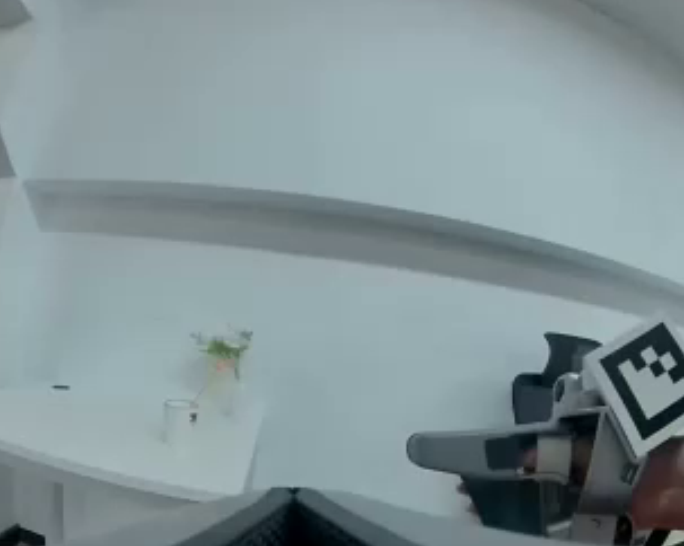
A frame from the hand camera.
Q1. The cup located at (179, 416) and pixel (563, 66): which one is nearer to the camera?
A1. The cup located at (179, 416)

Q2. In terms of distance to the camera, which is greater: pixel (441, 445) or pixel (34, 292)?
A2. Pixel (34, 292)

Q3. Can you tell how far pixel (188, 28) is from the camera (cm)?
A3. 114.0 cm

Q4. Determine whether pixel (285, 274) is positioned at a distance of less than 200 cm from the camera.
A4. Yes

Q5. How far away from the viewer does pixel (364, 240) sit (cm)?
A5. 122.2 cm

